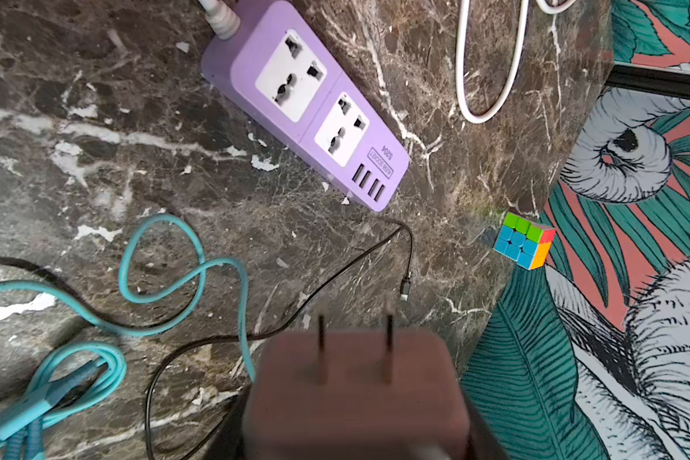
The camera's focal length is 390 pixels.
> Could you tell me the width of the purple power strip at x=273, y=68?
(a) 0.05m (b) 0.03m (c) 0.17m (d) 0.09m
a
